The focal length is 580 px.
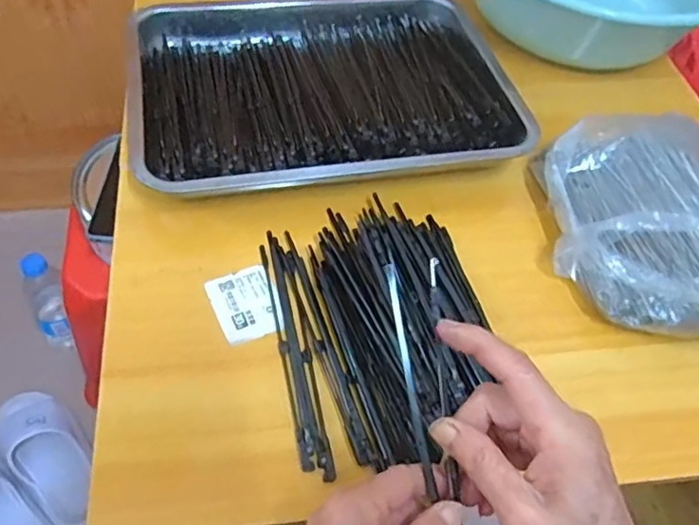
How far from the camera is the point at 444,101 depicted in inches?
21.20

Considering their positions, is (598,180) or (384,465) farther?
(598,180)

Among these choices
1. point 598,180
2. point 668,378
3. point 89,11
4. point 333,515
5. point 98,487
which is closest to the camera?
point 333,515

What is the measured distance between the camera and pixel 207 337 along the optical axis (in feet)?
1.37

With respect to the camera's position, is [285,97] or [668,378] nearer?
[668,378]

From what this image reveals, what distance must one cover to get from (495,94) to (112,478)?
438 mm

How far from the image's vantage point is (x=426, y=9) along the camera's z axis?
614mm

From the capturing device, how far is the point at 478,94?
1.773 feet

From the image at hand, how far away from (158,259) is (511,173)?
323 millimetres

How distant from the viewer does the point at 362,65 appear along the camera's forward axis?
1.894 ft

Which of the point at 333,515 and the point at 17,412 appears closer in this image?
the point at 333,515

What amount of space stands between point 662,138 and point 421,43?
24.2 centimetres

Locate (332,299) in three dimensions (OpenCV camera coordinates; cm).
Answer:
(-1.3, 2.7, 43.4)

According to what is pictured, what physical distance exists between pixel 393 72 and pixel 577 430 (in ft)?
1.32

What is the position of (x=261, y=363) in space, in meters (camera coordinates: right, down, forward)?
(-0.062, 0.071, 0.409)

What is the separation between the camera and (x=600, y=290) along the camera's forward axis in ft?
1.47

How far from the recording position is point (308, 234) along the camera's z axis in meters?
0.47

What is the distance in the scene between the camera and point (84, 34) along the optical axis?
788 millimetres

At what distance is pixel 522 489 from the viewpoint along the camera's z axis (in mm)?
271

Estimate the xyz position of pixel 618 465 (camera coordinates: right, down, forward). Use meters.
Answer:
(0.185, 0.140, 0.416)

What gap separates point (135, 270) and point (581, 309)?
1.137 ft

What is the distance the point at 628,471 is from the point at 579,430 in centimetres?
18.3

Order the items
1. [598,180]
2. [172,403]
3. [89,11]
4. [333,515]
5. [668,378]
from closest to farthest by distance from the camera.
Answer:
[333,515], [172,403], [668,378], [598,180], [89,11]
